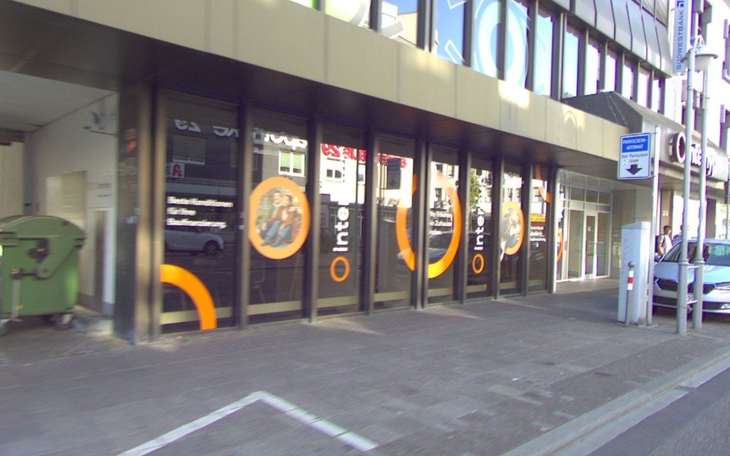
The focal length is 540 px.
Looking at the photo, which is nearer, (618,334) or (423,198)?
(618,334)

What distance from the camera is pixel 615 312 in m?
10.4

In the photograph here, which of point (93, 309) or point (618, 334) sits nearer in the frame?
point (93, 309)

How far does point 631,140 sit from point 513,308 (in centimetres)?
343

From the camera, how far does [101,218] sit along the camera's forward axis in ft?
22.2

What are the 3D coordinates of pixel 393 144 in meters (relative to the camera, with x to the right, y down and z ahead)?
(0.52, -1.50, 10.18)

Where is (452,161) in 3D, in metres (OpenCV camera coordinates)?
(1.71, -1.28, 11.01)

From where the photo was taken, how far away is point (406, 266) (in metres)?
9.93

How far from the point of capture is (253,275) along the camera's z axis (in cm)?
854

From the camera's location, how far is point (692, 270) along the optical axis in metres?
8.83

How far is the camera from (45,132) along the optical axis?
874 centimetres

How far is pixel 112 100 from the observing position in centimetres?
662

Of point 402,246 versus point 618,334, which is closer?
point 618,334

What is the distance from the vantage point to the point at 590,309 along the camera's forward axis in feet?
34.8

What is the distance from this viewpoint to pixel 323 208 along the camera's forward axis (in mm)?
9650

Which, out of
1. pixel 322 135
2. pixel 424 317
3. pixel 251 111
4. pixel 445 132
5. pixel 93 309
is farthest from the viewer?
pixel 445 132

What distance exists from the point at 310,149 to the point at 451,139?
3.46 meters

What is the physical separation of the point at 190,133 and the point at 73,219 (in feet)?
9.02

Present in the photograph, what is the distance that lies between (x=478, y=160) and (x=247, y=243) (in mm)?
6800

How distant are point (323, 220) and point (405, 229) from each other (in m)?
1.44

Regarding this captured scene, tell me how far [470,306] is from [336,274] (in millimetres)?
2594

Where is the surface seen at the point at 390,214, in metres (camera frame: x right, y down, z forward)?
(0.45, -0.24, 10.18)

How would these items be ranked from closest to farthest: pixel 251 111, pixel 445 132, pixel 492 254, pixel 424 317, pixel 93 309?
1. pixel 93 309
2. pixel 251 111
3. pixel 424 317
4. pixel 445 132
5. pixel 492 254
